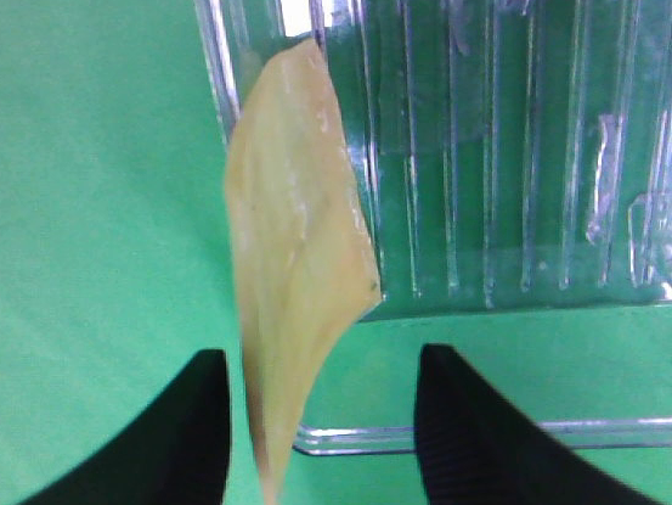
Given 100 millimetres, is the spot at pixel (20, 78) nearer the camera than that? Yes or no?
No.
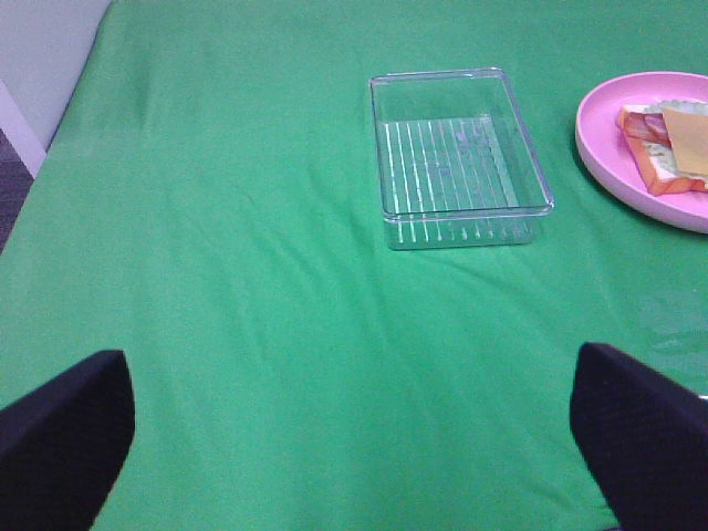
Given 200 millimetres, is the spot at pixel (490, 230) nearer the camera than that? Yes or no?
No.
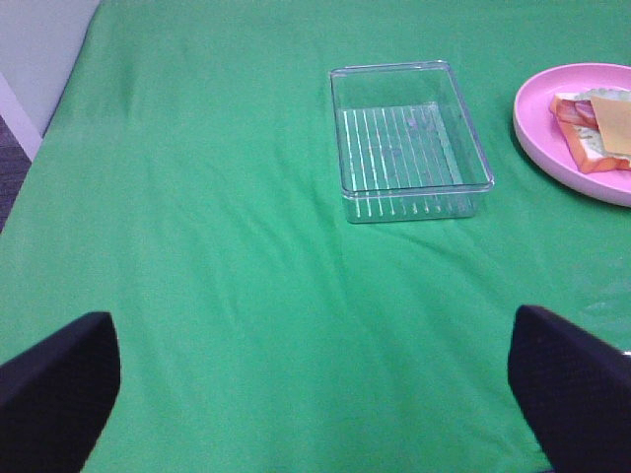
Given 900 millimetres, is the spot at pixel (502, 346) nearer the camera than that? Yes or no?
Yes.
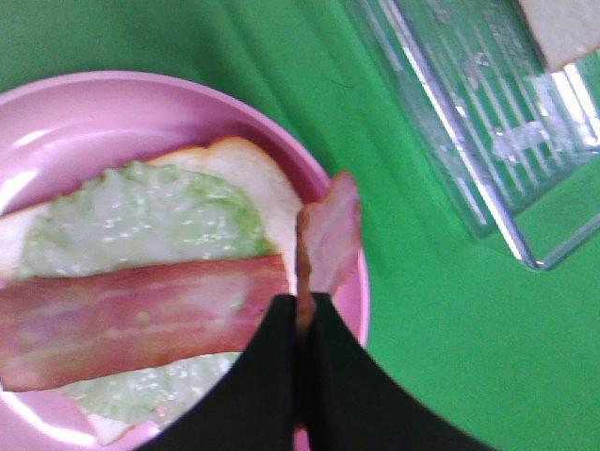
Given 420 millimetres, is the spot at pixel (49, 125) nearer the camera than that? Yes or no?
Yes.
